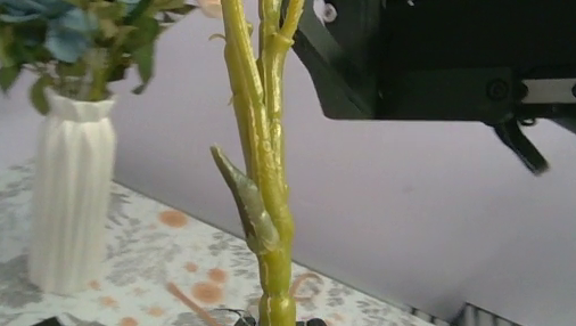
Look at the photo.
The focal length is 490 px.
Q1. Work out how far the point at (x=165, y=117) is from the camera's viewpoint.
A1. Somewhere near 84.7 centimetres.

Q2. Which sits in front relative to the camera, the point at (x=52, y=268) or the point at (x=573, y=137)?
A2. The point at (x=52, y=268) is nearer.

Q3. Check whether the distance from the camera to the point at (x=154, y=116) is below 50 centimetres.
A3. Nope.

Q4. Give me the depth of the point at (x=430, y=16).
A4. 20.1 centimetres.

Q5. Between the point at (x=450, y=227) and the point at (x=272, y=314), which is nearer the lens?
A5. That's the point at (x=272, y=314).

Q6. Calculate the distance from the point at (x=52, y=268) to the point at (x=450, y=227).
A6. Roughly 55.6 centimetres.

